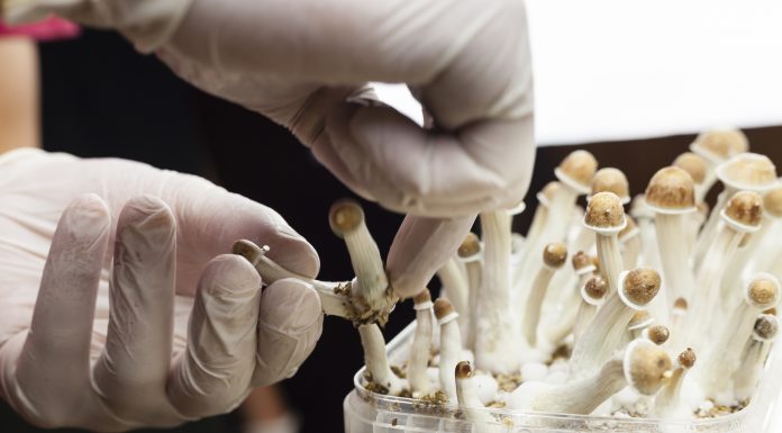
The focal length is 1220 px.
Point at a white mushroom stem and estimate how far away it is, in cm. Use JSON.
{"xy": [496, 299], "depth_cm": 44.5}
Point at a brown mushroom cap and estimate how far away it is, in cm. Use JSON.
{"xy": [748, 171], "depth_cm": 43.4}
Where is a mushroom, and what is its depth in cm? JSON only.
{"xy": [599, 382], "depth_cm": 37.1}
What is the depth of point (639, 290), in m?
0.377
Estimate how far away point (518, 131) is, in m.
0.334
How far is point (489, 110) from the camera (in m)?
0.327
